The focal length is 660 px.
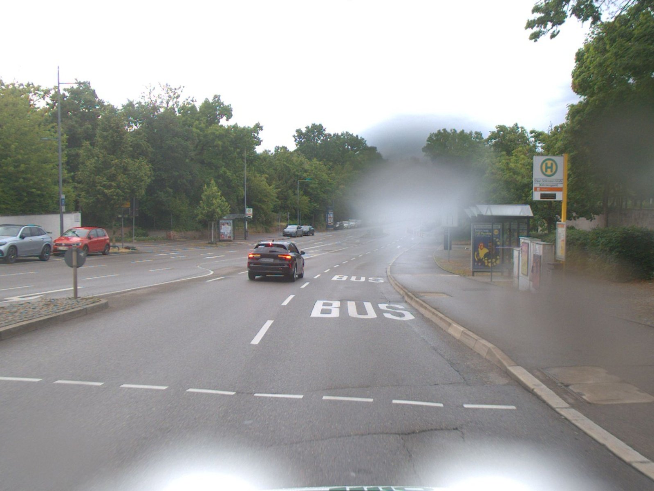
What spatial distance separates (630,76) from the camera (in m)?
15.8

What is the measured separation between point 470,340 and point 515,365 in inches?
89.3

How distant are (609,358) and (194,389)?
194 inches

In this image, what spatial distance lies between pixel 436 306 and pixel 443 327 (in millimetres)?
2205

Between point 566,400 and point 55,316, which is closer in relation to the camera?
point 566,400

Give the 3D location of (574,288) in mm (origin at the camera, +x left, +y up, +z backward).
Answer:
(-7115, -1169, -18766)

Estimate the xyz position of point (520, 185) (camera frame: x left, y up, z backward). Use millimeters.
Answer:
(-9249, 2714, -31295)

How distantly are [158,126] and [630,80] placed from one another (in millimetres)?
58428

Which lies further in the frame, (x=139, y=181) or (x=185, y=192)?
(x=185, y=192)

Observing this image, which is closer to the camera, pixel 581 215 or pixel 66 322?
pixel 66 322

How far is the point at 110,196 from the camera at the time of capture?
41.7 m

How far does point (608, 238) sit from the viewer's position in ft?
72.0

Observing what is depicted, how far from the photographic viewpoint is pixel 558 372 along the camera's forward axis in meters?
7.46

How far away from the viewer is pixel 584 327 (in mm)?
10686

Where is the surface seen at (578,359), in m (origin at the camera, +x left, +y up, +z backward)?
(-3.08, -1.34, -8.00)

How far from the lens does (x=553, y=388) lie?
672cm

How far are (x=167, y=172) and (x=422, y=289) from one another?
55385 mm

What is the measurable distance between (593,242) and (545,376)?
59.9ft

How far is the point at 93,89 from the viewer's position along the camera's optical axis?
204ft

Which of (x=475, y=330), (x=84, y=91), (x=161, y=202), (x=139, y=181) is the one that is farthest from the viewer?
(x=161, y=202)

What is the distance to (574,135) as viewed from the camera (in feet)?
63.5

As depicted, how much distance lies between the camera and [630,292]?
55.8 ft

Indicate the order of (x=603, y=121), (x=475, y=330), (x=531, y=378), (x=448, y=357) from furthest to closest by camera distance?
(x=603, y=121), (x=475, y=330), (x=448, y=357), (x=531, y=378)
